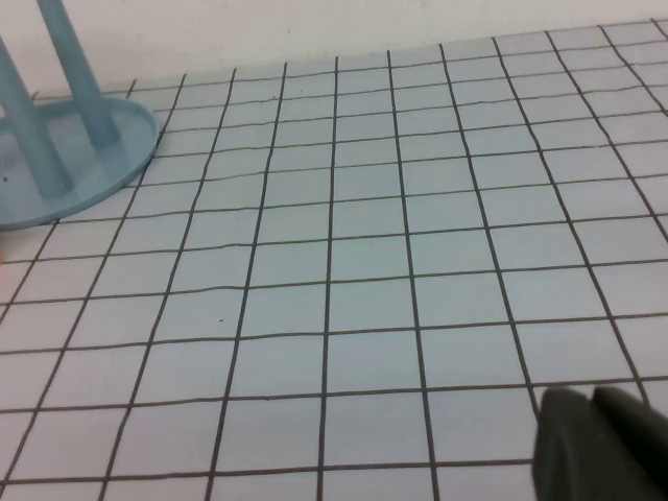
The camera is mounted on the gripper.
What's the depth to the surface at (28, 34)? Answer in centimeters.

The z-distance from the camera to the surface at (28, 34) is 51.0 centimeters.

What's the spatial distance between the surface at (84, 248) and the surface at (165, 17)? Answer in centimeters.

The real-world distance between the surface at (84, 248) and the surface at (165, 17) is approximately 23.0 centimeters.

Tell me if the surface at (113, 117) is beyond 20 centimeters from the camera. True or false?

true

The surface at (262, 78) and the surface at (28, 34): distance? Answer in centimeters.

A string stretched from the surface at (262, 78) to the surface at (28, 34) would measure 18.9 centimeters.

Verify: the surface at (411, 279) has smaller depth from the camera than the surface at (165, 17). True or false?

true

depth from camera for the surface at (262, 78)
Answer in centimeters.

In camera coordinates, the surface at (262, 78) has a depth of 51.6 centimeters.

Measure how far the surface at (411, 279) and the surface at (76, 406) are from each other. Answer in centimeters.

The 3D distance between the surface at (411, 279) and the surface at (76, 406) comes to 17.4 centimeters.

